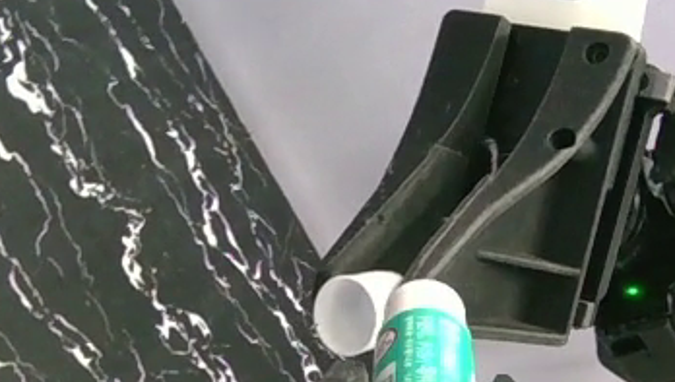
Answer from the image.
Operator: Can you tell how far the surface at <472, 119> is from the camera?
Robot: It's 10.6 in away.
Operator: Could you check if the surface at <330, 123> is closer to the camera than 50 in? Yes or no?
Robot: yes
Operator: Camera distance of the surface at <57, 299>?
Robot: Its depth is about 23.5 in.
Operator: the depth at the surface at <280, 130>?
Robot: It's about 35.2 in away.
